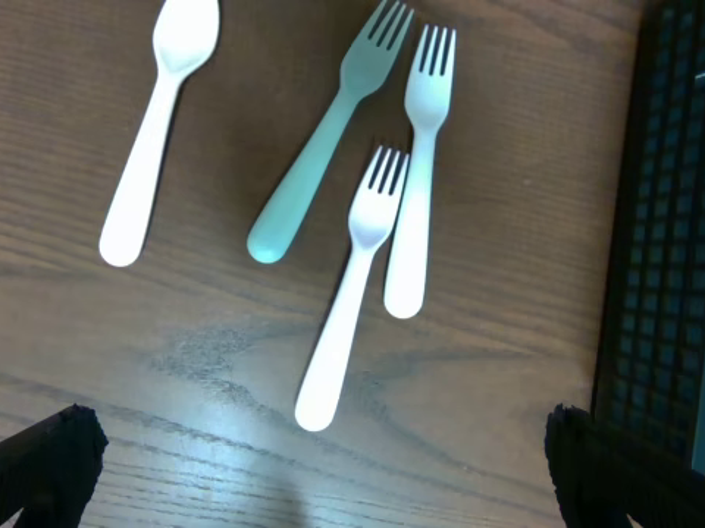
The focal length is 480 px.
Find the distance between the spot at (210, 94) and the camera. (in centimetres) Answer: The spot at (210, 94) sits about 25.9 cm away.
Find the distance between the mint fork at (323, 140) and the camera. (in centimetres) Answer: The mint fork at (323, 140) sits about 26.5 cm away.
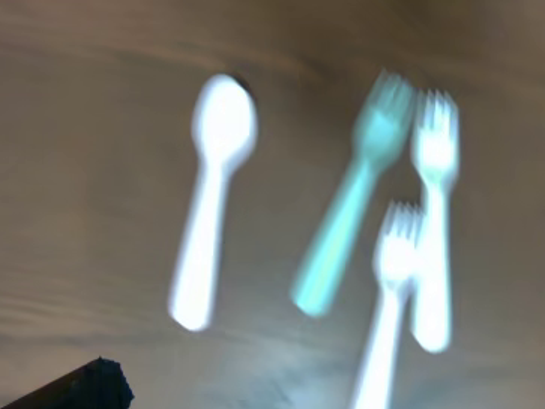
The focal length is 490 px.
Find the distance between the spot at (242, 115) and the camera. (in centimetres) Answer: The spot at (242, 115) sits about 32.7 cm away.
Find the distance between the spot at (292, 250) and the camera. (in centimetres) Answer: The spot at (292, 250) sits about 32.5 cm away.
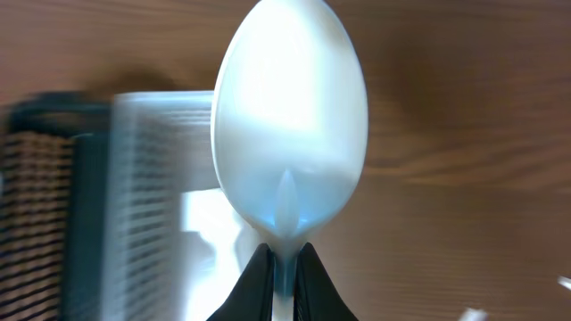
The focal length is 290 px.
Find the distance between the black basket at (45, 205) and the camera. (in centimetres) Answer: The black basket at (45, 205) sits about 31.9 cm away.
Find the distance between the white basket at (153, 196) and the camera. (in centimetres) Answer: The white basket at (153, 196) sits about 31.4 cm away.
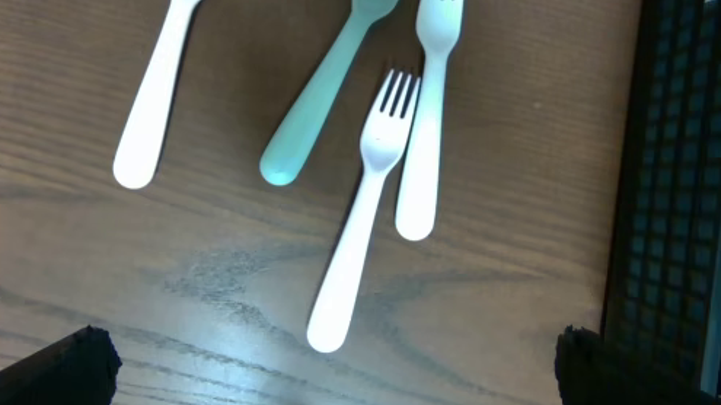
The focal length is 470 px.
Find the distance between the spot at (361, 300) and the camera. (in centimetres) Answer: The spot at (361, 300) sits about 27.3 cm away.
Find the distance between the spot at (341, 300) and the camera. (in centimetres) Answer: The spot at (341, 300) sits about 26.9 cm away.
